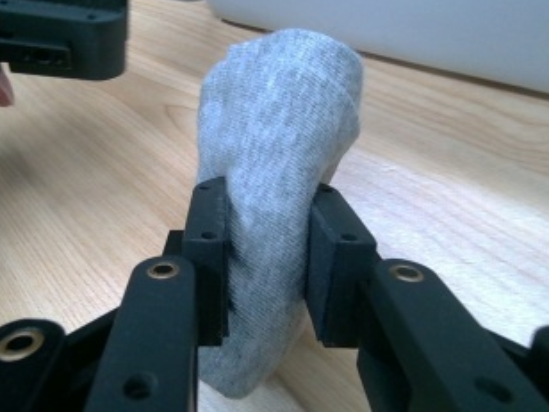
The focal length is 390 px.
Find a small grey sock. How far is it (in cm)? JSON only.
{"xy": [280, 95], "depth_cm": 7.8}
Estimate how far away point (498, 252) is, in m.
0.115
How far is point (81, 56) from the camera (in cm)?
13.4
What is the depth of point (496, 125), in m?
0.138
